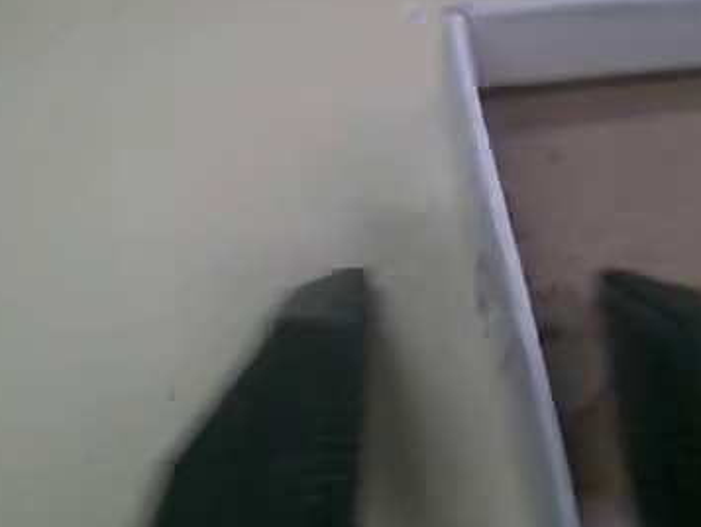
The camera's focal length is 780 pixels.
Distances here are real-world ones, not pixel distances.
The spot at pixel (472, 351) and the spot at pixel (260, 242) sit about 3.3 cm from each other.
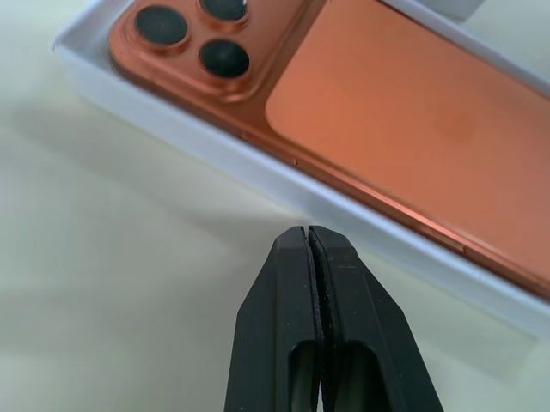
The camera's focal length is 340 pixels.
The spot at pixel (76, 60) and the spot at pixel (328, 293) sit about 9.0 cm from each other.
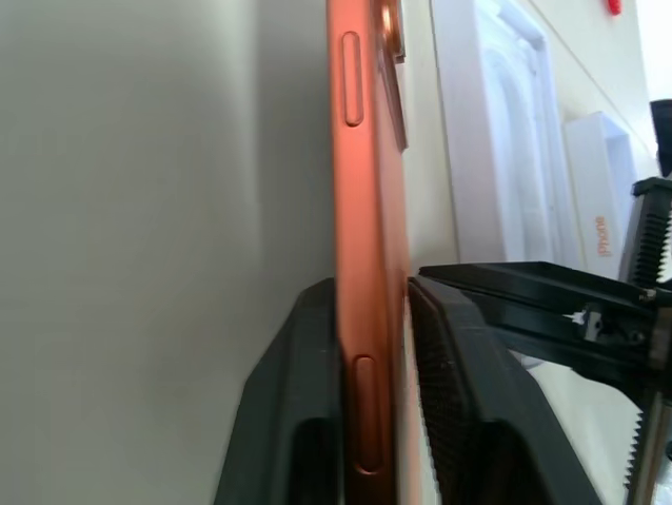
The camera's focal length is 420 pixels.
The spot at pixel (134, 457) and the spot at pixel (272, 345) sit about 4.1 cm from each other.
